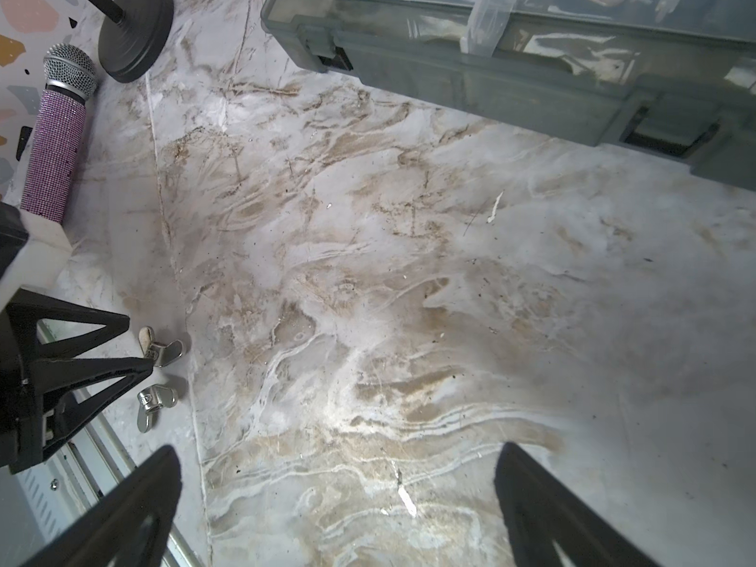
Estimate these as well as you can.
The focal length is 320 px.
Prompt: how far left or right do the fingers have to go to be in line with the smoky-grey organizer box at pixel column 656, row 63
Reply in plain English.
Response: It's 162mm to the right.

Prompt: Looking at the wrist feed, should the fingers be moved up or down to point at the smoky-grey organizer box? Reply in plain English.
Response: It's up.

